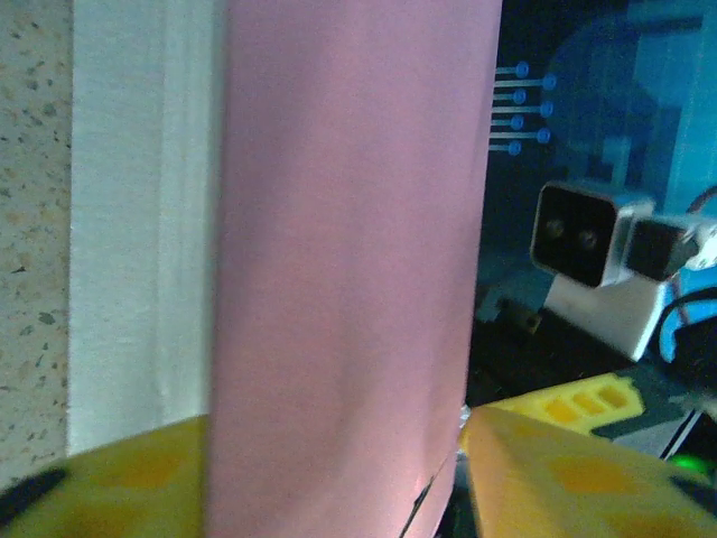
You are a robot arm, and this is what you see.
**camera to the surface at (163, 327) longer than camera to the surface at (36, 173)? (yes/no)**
yes

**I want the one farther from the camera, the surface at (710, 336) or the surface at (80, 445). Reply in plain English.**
The surface at (710, 336) sits farther back.

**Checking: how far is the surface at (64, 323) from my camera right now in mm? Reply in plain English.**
129 millimetres or so.

